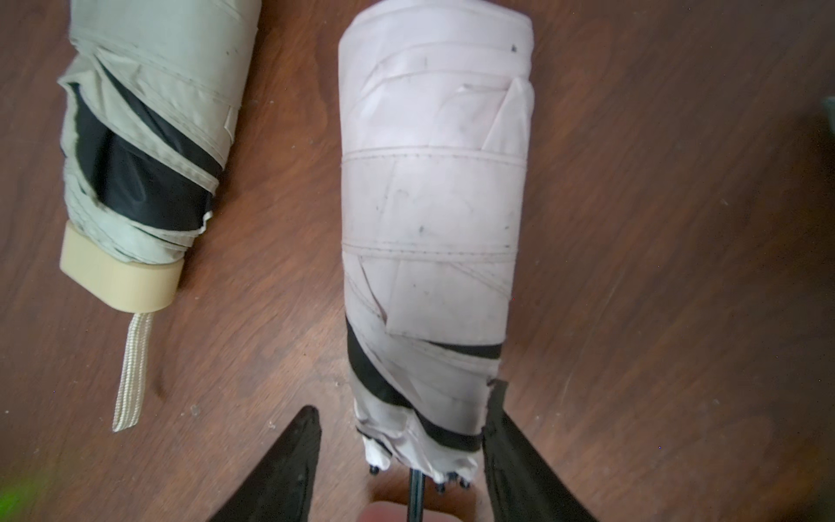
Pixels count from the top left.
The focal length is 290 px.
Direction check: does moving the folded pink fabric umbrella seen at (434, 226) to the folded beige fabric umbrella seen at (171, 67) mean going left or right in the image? Left.
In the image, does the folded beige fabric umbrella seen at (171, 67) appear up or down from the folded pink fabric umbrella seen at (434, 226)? Up.
